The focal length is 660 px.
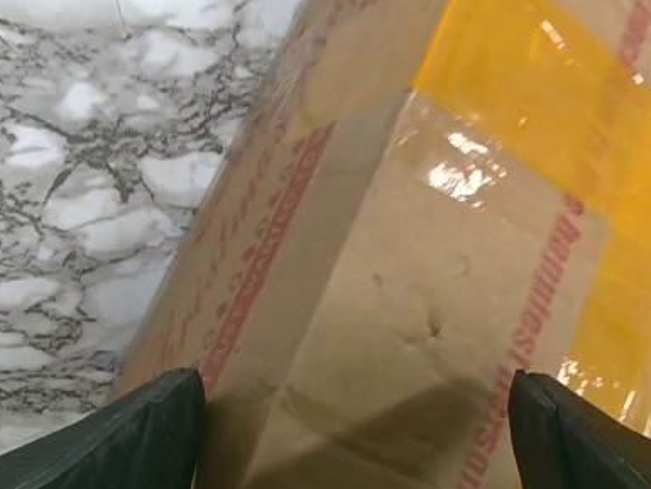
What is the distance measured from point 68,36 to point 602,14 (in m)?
0.18

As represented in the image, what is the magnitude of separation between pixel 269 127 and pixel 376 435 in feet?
0.43

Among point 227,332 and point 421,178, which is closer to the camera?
point 421,178

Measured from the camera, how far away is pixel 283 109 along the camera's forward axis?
0.764 feet

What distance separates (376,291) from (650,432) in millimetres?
99

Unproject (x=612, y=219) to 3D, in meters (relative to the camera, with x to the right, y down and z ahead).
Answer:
(0.078, -0.007, 0.175)

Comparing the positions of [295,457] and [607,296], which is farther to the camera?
[607,296]

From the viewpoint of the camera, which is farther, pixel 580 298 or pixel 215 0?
pixel 215 0

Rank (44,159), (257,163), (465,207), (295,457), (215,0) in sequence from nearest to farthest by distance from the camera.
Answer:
(295,457) < (465,207) < (257,163) < (44,159) < (215,0)

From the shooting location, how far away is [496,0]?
162 mm

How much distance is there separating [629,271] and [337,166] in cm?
8.7

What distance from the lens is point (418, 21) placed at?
0.17 m

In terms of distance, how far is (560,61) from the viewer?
17.0 centimetres

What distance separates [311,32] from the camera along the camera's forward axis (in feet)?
0.83

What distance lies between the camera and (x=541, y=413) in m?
0.12

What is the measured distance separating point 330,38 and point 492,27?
0.08 m

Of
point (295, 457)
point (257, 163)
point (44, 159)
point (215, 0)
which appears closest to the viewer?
point (295, 457)

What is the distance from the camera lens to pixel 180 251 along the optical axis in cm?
26.4

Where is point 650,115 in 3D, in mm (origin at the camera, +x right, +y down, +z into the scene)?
(92, -37, 184)

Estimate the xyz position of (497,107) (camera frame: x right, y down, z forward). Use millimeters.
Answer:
(42, -33, 160)

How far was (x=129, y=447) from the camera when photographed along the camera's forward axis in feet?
0.35

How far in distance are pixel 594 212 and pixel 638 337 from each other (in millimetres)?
38

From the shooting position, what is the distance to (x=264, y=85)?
10.90 inches
